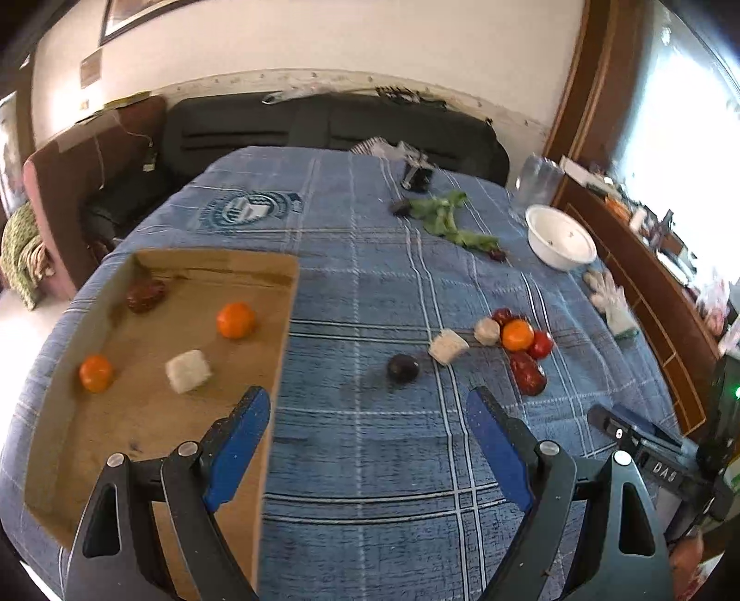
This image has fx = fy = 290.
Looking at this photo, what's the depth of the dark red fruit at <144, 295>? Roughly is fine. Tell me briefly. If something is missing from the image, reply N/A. Looks like 0.22 m.
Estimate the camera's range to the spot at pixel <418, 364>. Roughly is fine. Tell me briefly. Depth: 0.25 m.
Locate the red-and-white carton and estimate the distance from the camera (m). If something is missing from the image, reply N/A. N/A
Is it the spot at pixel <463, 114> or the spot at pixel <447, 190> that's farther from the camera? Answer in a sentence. The more distant is the spot at pixel <463, 114>.
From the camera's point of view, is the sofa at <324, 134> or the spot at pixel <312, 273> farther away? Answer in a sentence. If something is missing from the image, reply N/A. That would be the sofa at <324, 134>.
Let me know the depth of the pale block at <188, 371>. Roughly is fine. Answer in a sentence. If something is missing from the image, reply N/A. It's about 0.18 m away.
